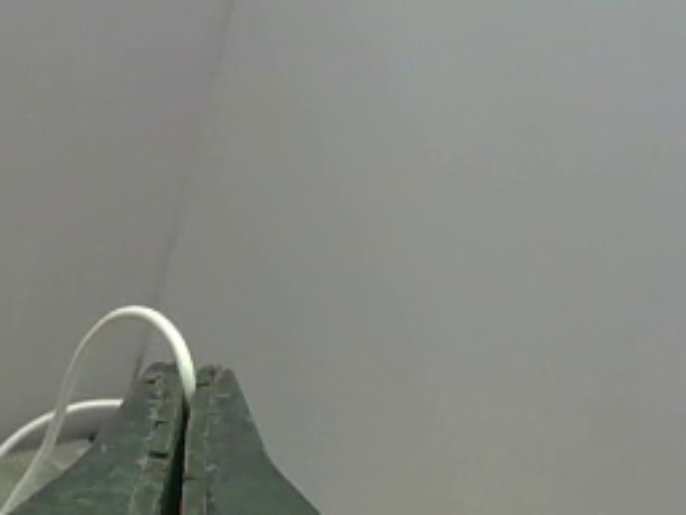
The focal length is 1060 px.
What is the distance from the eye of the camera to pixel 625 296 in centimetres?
68.6

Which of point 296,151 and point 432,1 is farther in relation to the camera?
point 296,151

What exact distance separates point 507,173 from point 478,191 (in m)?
0.03

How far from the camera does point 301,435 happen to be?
949mm

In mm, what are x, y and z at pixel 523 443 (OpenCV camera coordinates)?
(126, 131, 761)

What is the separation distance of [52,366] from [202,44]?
1.180 ft

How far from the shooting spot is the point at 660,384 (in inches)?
26.56

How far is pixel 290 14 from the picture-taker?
895 millimetres

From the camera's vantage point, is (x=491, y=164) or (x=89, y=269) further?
(x=89, y=269)

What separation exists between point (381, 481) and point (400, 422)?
0.06 metres

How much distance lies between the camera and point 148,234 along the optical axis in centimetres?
103.5

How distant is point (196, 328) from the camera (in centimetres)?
105.4

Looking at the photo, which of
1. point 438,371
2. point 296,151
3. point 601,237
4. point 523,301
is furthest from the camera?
point 296,151

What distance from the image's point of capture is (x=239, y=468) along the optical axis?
4.06 inches

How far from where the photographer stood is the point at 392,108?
820mm

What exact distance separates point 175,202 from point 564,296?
17.60 inches

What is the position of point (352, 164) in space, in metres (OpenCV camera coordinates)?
(0.006, -0.075, 0.861)

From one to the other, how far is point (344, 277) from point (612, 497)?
28.4 centimetres

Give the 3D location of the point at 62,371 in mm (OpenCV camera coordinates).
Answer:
(-288, 117, 1060)

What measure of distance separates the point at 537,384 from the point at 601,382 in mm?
53

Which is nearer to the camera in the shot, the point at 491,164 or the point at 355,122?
the point at 491,164

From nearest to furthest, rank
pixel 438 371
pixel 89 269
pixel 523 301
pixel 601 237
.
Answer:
pixel 601 237
pixel 523 301
pixel 438 371
pixel 89 269

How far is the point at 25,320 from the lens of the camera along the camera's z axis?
0.99 m
